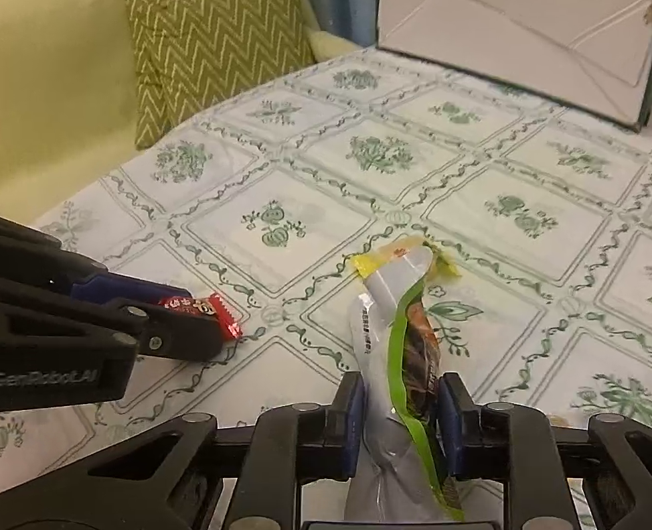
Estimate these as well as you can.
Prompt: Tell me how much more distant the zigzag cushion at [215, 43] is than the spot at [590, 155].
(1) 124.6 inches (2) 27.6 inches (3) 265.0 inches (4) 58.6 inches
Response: (2)

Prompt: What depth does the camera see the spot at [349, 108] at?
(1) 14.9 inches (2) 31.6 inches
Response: (1)

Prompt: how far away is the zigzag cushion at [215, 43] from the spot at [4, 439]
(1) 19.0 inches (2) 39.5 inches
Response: (2)

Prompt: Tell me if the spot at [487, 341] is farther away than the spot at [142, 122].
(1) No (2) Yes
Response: (1)

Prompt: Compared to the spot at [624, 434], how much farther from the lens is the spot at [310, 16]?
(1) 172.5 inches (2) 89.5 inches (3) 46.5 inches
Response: (3)

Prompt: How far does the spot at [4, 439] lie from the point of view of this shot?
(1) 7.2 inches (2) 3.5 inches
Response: (1)

